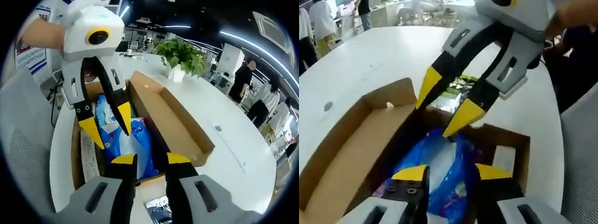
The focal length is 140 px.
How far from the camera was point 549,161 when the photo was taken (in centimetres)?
20.7

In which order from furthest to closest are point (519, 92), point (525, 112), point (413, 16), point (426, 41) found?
point (413, 16), point (426, 41), point (519, 92), point (525, 112)

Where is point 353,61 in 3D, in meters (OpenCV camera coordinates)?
(-0.406, -0.209, 0.482)

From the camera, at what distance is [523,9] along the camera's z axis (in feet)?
0.244

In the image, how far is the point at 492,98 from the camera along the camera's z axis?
0.120m

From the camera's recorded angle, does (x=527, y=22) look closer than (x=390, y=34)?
Yes

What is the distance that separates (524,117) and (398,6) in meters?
4.532

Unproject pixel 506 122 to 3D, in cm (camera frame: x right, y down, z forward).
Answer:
(11.8, 2.2, 27.3)

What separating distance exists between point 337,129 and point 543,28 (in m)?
0.328

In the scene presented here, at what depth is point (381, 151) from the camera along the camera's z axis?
0.141 meters

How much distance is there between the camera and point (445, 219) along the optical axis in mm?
119

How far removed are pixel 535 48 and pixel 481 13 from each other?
0.066 m

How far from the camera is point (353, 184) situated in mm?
117

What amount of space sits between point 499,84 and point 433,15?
404.8 cm

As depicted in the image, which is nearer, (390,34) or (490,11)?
(490,11)

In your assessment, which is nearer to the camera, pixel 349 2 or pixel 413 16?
pixel 349 2

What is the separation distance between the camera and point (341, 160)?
17.8 centimetres

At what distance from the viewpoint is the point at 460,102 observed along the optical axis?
0.308 metres

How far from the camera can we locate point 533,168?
20.4cm

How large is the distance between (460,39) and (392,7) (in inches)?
169.22

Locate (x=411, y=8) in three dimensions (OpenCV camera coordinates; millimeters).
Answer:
(-1059, -2831, 3076)

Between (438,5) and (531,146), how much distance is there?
378.1cm

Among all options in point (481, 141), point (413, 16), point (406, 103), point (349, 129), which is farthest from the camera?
point (413, 16)
